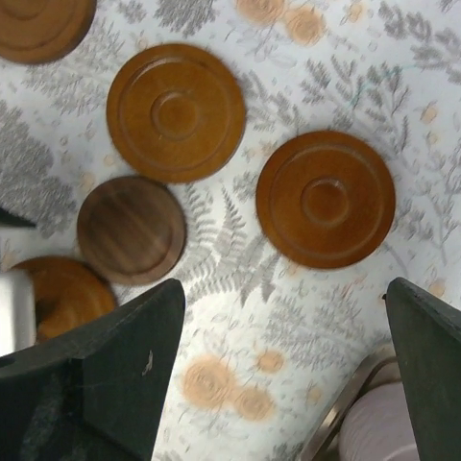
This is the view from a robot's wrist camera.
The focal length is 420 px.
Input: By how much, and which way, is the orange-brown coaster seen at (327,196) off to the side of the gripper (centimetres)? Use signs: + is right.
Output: 3.2
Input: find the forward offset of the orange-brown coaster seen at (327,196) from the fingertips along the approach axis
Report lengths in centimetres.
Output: 15.2
